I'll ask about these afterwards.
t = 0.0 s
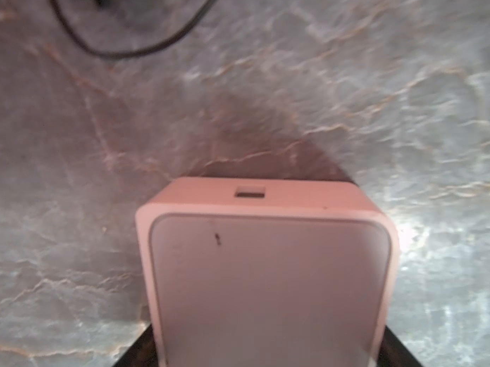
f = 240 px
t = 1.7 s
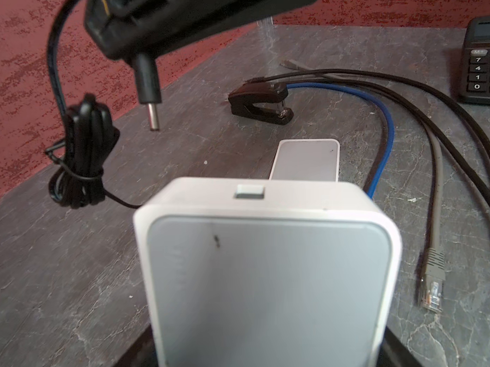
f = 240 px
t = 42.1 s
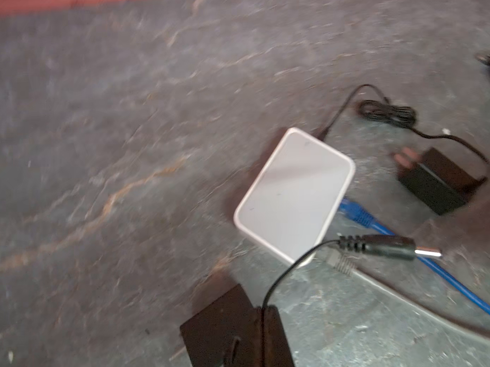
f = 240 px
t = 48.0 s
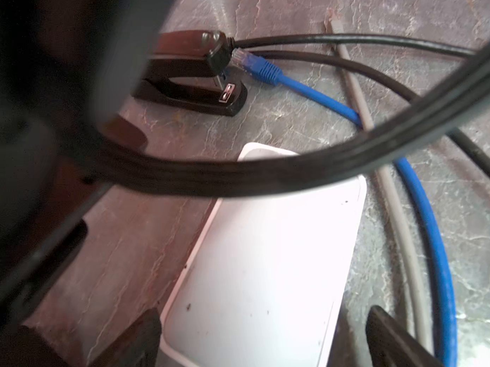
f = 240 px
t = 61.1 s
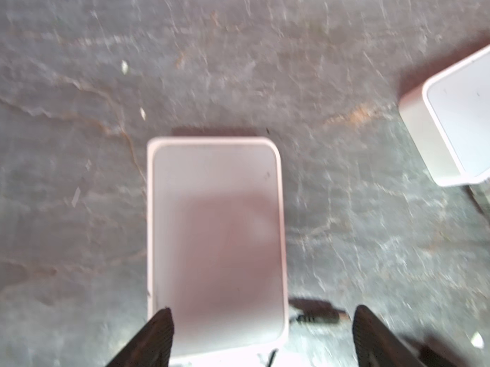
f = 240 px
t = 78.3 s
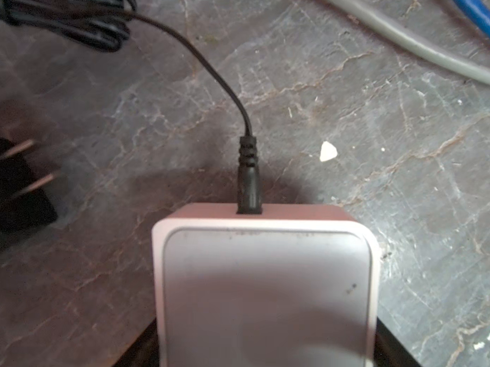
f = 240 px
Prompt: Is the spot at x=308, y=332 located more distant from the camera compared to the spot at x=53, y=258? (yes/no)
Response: No.

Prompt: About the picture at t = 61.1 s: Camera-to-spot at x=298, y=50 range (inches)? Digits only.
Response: 6.4

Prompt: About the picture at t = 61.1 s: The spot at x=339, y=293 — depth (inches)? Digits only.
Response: 5.8

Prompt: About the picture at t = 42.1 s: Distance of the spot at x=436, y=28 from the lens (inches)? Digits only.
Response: 12.1

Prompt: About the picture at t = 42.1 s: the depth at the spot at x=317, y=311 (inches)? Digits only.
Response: 7.3

